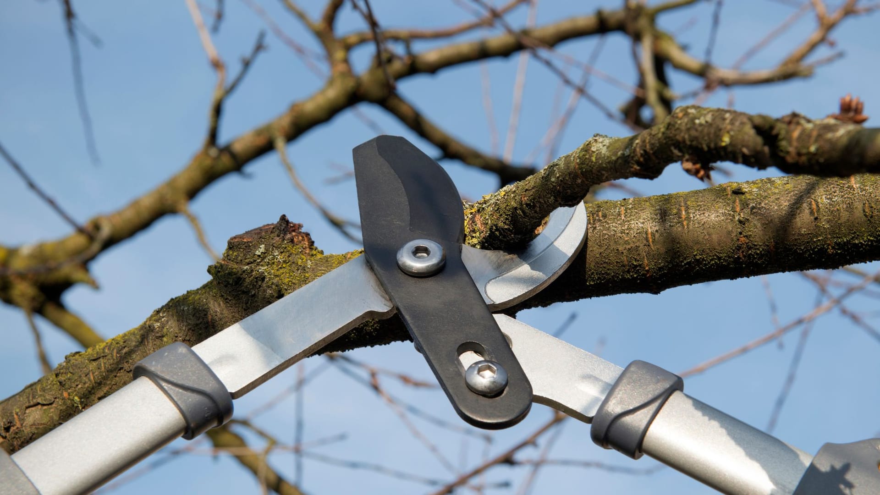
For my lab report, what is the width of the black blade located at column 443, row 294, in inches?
~1.6 inches

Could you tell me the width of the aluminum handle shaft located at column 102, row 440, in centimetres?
~3.2 centimetres

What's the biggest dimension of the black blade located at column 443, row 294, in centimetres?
~16.2 centimetres

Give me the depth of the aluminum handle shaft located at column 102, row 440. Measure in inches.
~20.1 inches

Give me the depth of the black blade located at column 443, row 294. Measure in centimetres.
~57.3 centimetres

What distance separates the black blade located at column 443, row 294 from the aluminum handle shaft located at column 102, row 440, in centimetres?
~17.9 centimetres

